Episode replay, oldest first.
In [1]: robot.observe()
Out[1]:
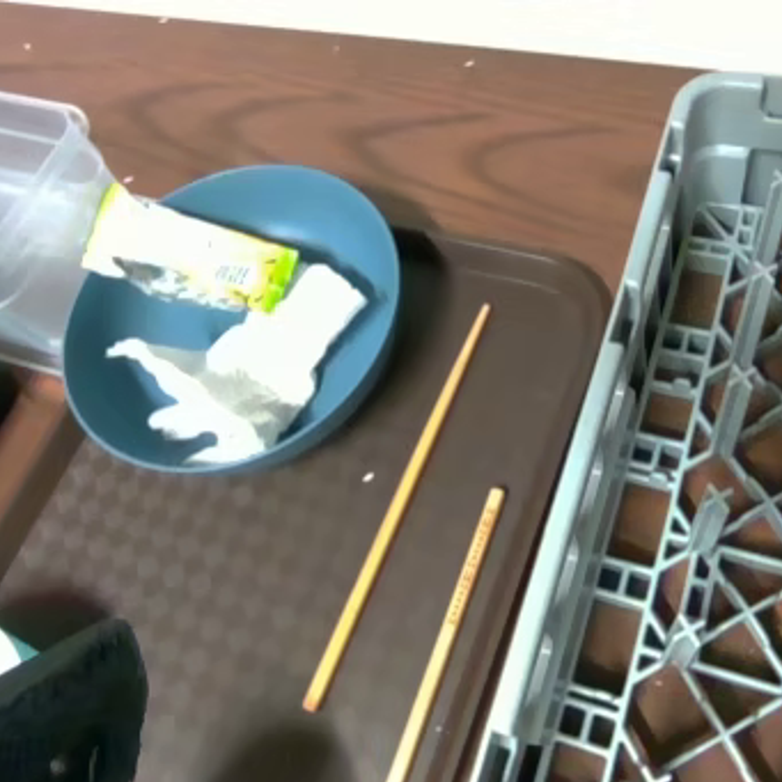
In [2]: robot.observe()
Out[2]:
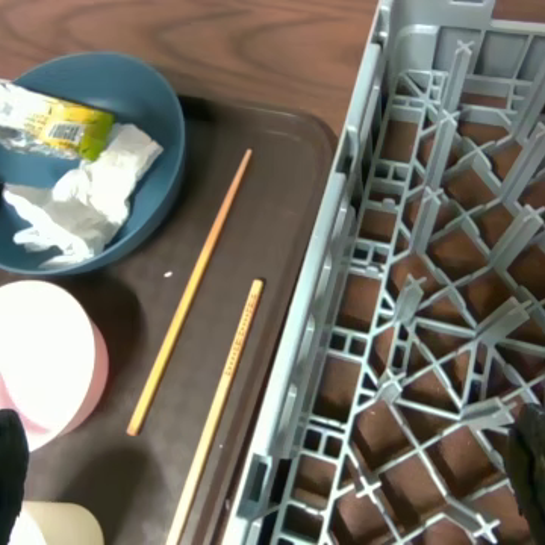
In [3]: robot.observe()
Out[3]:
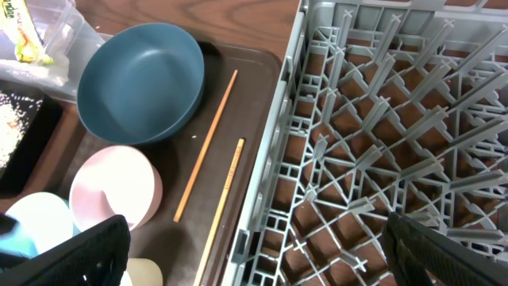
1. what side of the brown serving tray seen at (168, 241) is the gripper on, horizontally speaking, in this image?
Right
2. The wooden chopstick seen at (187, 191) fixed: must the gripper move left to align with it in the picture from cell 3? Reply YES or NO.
YES
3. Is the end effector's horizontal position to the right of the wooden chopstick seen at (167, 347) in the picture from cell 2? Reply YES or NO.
YES
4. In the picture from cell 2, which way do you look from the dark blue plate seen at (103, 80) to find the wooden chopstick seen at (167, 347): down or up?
Down
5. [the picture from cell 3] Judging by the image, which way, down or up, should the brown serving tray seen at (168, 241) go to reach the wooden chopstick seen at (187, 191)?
Up
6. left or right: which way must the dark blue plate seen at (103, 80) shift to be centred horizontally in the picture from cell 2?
Right
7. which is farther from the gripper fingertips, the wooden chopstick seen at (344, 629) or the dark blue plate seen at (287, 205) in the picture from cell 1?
The dark blue plate
